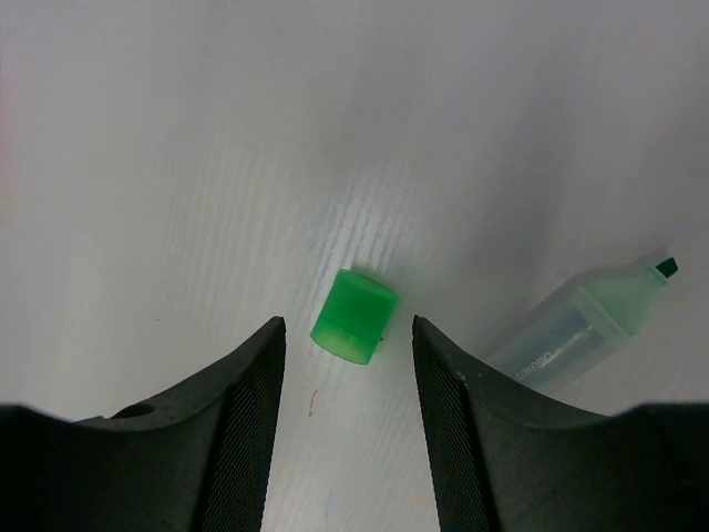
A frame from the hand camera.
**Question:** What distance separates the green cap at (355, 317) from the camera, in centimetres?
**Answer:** Approx. 16.6 cm.

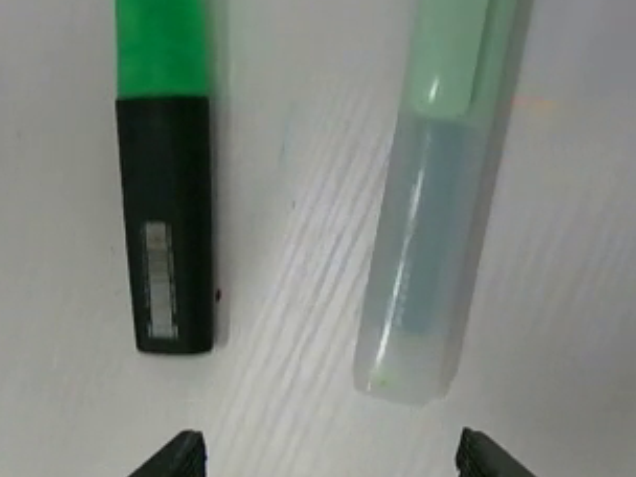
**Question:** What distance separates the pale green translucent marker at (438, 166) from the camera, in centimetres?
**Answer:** Approx. 20.4 cm.

